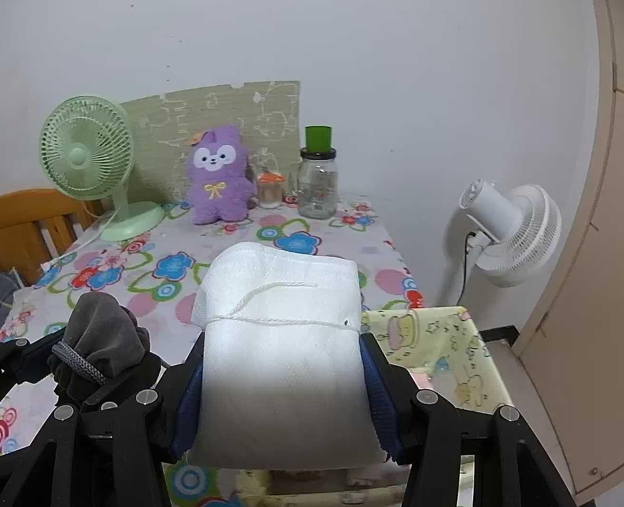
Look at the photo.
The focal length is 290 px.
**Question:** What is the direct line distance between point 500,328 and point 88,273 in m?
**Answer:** 1.48

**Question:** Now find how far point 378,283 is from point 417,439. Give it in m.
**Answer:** 0.38

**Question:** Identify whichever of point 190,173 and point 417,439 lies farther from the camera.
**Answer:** point 190,173

